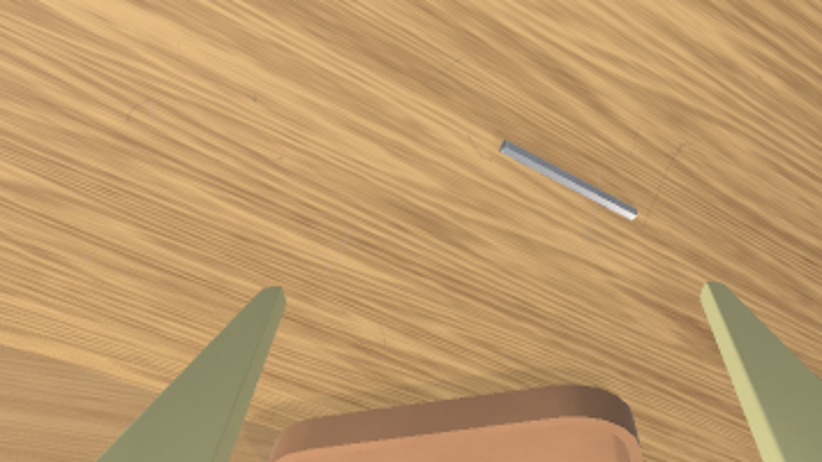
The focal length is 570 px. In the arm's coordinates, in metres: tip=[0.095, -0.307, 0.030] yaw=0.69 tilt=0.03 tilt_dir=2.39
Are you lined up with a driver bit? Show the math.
Driver bit: pixel (566, 179)
Going straight down, the gripper lands at: (492, 73)
Gap right in the picture ≈ 0.028 m
Gap up in the picture ≈ -0.040 m
Picture right, in the arm's axes = (cos(yaw), sin(yaw)) = (cos(0.69), sin(0.69)) = (0.771, 0.637)
Picture up, in the arm's axes = (-sin(yaw), cos(yaw)) = (-0.637, 0.771)
Move = gap right * picture right + gap up * picture up = 0.028 * (0.771, 0.637) + (-0.040) * (-0.637, 0.771) = (0.047, -0.013) m
Goal = tip + move = (0.095, -0.307) + (0.047, -0.013) = (0.142, -0.320) m
Distance to move = sqrt(0.047^2 + (-0.013)^2) = 0.049 m
Lined up (within 0.02 m)? 0.049 >= 0.02, so no
